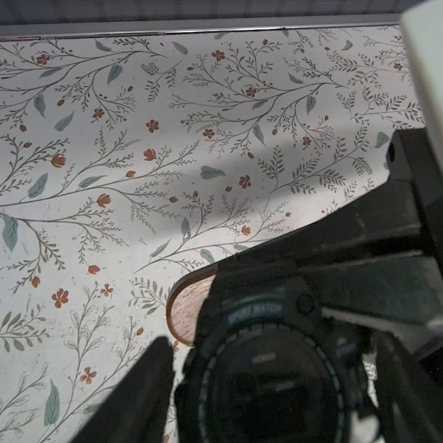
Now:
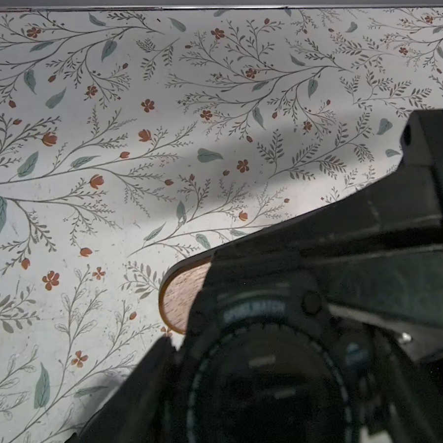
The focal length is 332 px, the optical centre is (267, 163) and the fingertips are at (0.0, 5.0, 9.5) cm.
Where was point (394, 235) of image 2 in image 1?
[378, 243]
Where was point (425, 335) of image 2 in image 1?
[406, 332]
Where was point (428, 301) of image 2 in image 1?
[408, 301]
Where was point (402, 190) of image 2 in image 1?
[385, 203]
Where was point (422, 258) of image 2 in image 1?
[402, 263]
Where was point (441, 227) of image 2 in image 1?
[420, 235]
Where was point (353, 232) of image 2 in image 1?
[342, 242]
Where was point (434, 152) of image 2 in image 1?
[414, 168]
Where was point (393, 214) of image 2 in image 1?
[377, 225]
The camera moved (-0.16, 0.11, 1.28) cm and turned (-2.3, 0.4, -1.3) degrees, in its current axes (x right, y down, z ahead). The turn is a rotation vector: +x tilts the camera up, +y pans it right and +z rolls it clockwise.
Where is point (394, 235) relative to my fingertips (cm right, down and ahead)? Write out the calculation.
Match in image 1: (378, 243)
Lens distortion: small
With the camera's turn undone = (378, 243) rotated by (2.3, -0.4, 1.3) degrees = (373, 231)
Disparity in x = 373 − 394 = -21 px
Pixels from centre = 373 − 267 = 106 px
Depth = (focal length × move right − pixels from centre × move ahead) ÷ disparity = (332 × (-0.16) − 106 × 1.28) ÷ (-21) = (-53.12 − 135.68) ÷ (-21) = -188.8 ÷ (-21) = 9.0 cm
Right of the camera ≈ 3.4 cm
Down from the camera ≈ 1.8 cm
Offset = (right, down, depth) − fingertips = (3.4, 1.8, 9.0) − (0.0, 5.0, 9.5) = (3.4, -3.2, -0.5) cm
Would the fingertips close on that exact spot? no
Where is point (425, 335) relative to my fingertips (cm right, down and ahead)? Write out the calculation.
Match in image 1: (406, 332)
Lens distortion: small
With the camera's turn undone = (406, 332) rotated by (2.3, -0.4, 1.3) degrees = (397, 318)
Disparity in x = 397 − 425 = -28 px
Pixels from centre = 397 − 267 = 130 px
Depth = (focal length × move right − pixels from centre × move ahead) ÷ disparity = (332 × (-0.16) − 130 × 1.28) ÷ (-28) = (-53.12 − 166.4) ÷ (-28) = -219.52 ÷ (-28) = 7.8 cm
Right of the camera ≈ 3.7 cm
Down from the camera ≈ 3.8 cm
Offset = (right, down, depth) − fingertips = (3.7, 3.8, 7.8) − (0.0, 5.0, 9.5) = (3.7, -1.2, -1.7) cm
Would the fingertips close on that exact spot? no
